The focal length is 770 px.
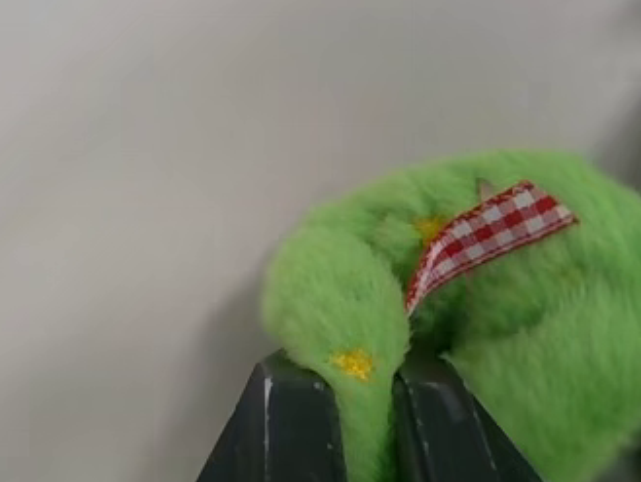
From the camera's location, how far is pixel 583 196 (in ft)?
0.309

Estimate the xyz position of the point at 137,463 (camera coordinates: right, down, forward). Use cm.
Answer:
(-2.7, 3.3, 11.2)

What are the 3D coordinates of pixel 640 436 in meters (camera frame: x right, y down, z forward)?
(0.038, 0.023, 0.092)

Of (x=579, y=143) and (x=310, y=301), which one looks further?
(x=579, y=143)

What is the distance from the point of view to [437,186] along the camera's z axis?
9.9 cm

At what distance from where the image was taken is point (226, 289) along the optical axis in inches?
4.70

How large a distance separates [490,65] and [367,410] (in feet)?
0.239

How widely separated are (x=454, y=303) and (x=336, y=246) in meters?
0.017

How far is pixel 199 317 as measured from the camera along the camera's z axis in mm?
118

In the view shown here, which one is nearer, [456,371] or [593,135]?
[456,371]

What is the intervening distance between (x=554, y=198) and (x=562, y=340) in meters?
0.017

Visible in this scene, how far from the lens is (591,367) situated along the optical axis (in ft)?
0.291

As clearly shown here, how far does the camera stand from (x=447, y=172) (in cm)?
10.0

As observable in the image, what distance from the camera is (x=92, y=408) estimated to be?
11.7 cm

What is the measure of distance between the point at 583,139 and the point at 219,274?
0.197 feet

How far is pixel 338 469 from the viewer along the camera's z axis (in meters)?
0.069

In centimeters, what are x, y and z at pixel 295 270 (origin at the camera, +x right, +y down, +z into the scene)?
(-0.3, 0.4, 9.0)

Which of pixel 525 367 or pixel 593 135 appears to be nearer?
pixel 525 367

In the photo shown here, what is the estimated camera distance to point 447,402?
0.267 ft

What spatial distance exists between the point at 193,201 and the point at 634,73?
73 millimetres

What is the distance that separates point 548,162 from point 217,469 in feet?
0.181
